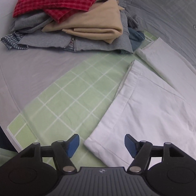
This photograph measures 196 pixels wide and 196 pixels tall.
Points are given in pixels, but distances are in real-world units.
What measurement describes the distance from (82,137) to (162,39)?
60.7 centimetres

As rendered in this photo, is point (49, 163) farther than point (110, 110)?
No

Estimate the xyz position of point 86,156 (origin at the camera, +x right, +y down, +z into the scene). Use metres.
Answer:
(-0.019, 0.095, 0.164)

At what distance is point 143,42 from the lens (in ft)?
1.31

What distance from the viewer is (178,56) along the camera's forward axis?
1.470 ft

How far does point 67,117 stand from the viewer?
0.19 metres

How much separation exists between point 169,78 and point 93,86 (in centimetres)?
26.0

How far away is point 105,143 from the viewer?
0.17m

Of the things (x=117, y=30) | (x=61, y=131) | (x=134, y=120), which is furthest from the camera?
(x=117, y=30)

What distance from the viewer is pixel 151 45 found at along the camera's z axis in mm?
404

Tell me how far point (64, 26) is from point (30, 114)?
0.818 ft

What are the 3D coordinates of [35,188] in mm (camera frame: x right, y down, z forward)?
(-32, 43, 36)

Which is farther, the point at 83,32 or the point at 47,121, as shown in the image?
the point at 83,32

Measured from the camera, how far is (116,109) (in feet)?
0.68

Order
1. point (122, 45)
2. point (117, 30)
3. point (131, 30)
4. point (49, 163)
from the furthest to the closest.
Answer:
point (131, 30), point (122, 45), point (117, 30), point (49, 163)

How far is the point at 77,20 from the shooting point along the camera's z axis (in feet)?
0.83

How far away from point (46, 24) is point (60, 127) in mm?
306

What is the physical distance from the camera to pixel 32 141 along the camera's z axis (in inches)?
6.15

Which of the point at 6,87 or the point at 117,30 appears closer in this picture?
the point at 6,87

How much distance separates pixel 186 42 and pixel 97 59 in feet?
1.70

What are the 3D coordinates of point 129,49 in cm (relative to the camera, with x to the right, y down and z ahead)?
(8.9, -14.5, 30.3)

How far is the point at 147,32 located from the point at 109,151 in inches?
23.26

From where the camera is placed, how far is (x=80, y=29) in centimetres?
26.4
